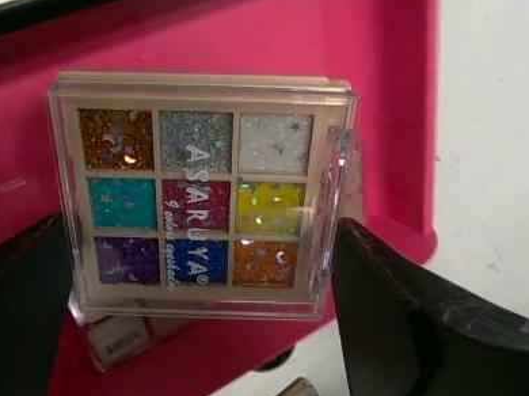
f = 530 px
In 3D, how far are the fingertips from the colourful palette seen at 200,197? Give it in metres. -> 0.017 metres
